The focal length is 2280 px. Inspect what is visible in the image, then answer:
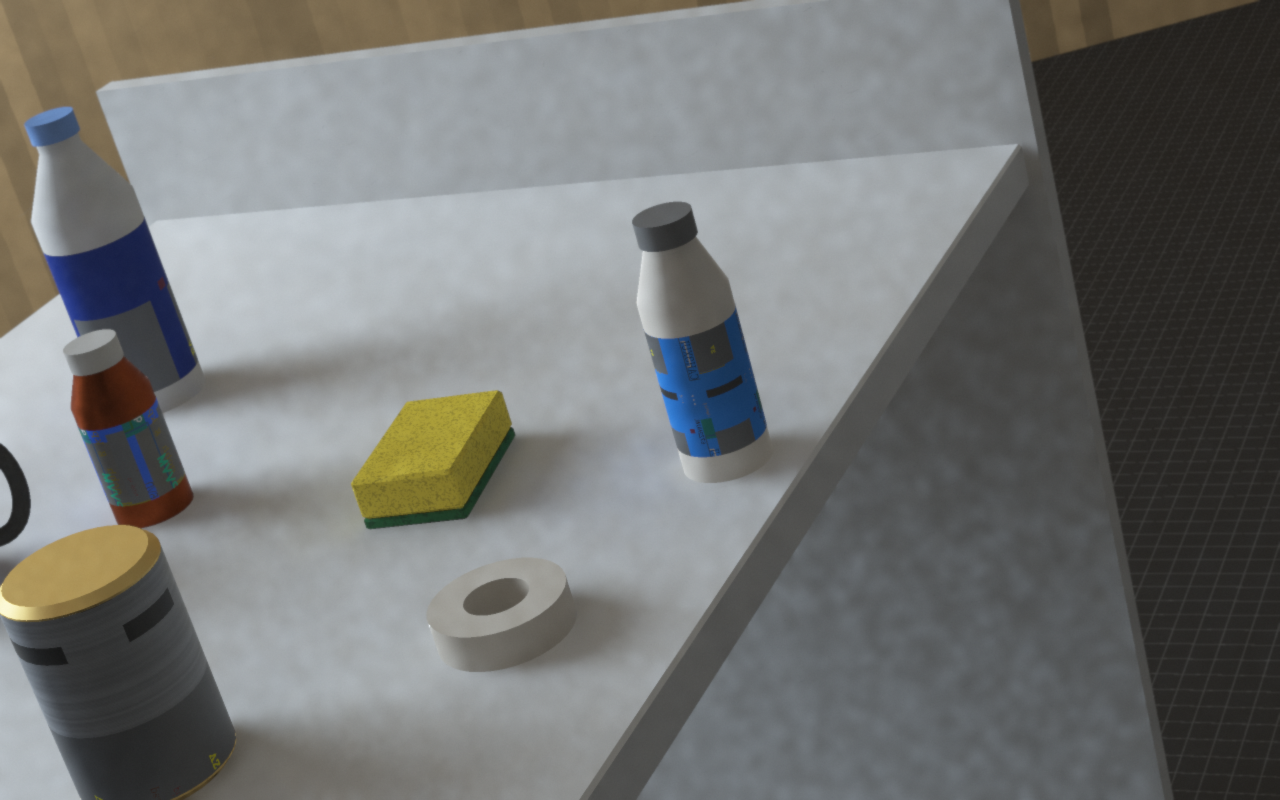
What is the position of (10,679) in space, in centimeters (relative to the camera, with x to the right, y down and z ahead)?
(-31.8, 14.1, 115.2)

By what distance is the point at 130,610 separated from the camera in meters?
0.97

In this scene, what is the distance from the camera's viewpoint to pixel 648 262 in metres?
1.11

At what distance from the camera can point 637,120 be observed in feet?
5.12

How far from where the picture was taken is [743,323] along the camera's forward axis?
131.4 centimetres

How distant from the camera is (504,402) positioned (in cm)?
124.6

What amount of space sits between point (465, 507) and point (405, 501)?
3.2cm

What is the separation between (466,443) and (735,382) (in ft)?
0.51

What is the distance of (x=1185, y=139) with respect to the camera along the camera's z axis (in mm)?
3425

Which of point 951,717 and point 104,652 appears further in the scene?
point 951,717

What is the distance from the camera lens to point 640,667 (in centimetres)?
100.8

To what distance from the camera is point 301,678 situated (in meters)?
1.08

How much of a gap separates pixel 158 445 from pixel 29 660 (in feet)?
0.99

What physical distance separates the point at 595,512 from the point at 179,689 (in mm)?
248

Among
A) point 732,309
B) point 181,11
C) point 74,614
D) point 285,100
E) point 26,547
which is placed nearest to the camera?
point 74,614

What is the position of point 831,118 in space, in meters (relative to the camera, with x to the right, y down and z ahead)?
(0.126, -0.185, 1.500)

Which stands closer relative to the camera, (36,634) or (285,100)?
(36,634)
